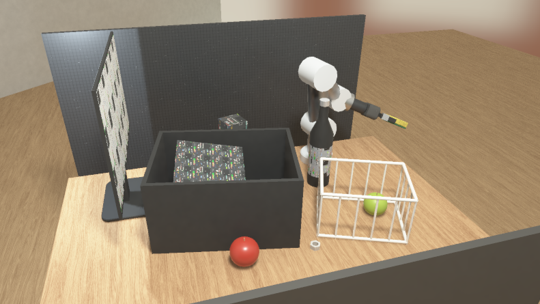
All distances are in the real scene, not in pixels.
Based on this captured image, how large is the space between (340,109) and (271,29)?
1.346ft

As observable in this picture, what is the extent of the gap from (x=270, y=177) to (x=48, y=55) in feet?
2.857

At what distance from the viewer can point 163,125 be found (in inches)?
64.00

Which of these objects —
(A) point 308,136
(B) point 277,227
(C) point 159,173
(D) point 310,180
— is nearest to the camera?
(B) point 277,227

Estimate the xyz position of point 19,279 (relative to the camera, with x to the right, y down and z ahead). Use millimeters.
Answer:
(-1183, 603, 1882)

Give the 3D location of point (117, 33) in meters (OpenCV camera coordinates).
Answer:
(-0.537, -0.417, 1.412)

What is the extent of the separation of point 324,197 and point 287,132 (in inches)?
9.83

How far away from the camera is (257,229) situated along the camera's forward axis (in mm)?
1069

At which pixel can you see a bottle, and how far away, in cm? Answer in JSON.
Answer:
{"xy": [320, 146], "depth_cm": 129.1}

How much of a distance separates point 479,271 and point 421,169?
198.7 cm

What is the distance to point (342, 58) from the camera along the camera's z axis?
5.654 feet

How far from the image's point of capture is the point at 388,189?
1363mm

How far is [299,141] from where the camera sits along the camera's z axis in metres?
1.860

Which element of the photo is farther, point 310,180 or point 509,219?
point 509,219

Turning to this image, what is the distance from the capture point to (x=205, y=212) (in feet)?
3.371

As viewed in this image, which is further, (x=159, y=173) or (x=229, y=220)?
(x=159, y=173)

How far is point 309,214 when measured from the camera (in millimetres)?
1238

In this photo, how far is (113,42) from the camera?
1.276 metres

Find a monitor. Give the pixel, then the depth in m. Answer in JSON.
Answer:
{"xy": [115, 139], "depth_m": 1.054}
